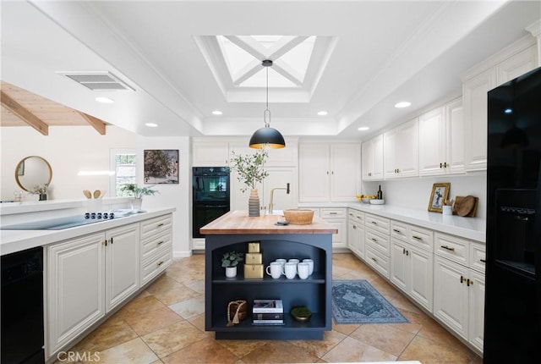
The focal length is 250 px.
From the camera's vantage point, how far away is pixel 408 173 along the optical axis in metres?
3.35

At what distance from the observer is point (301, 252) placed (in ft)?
7.38

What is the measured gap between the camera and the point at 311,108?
389cm

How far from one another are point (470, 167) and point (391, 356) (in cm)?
165

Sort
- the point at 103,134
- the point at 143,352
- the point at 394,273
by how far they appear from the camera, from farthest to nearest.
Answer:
the point at 103,134, the point at 394,273, the point at 143,352

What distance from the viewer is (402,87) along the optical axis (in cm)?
233

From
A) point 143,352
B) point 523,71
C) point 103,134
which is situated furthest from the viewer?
point 103,134

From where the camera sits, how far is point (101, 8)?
162 cm

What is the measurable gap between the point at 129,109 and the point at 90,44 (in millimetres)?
1465

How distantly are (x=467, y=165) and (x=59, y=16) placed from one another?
3.08m

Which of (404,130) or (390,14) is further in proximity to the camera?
(404,130)

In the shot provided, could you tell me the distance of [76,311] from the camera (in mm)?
1913

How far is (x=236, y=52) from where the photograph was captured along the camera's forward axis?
108 inches

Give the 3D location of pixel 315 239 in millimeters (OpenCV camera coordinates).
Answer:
(370, 474, 2018)

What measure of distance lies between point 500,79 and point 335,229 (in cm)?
160

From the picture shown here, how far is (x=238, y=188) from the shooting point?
4.73 m

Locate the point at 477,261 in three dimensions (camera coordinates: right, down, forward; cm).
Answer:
(151, 58, 180)

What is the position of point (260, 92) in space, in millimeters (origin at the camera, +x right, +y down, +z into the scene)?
(-139, -1271, 3514)

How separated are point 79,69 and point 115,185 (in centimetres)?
505

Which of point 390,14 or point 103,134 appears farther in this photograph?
point 103,134

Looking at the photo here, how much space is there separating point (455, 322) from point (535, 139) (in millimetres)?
1739

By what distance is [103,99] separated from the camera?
2.63 metres
